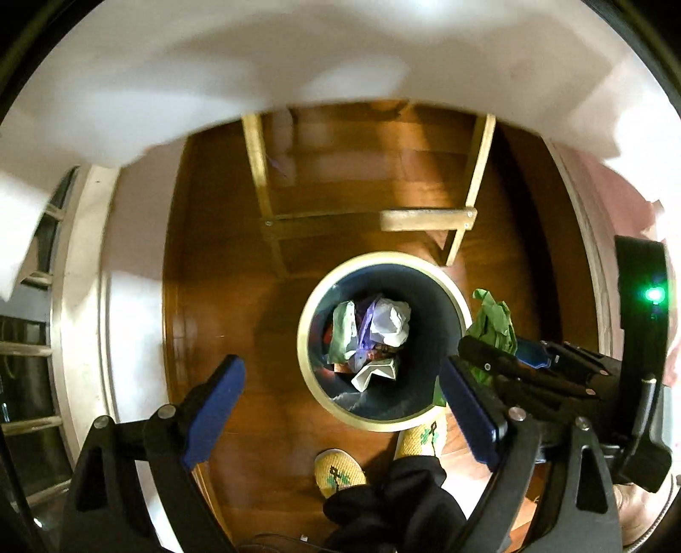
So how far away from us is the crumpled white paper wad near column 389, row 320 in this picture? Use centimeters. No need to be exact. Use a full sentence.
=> The distance between the lens and the crumpled white paper wad near column 389, row 320 is 46 centimeters.
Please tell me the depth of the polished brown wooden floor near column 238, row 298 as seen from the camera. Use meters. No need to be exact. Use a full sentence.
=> The estimated depth of the polished brown wooden floor near column 238, row 298 from the camera is 0.57 meters.
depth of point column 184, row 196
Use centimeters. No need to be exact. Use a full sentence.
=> The estimated depth of point column 184, row 196 from the camera is 60 centimeters.
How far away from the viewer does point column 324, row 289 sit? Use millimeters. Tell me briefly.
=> Point column 324, row 289 sits 338 millimeters from the camera.
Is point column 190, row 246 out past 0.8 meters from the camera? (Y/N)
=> N
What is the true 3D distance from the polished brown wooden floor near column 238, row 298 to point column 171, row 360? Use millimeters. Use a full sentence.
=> The distance of the polished brown wooden floor near column 238, row 298 from point column 171, row 360 is about 224 millimeters.
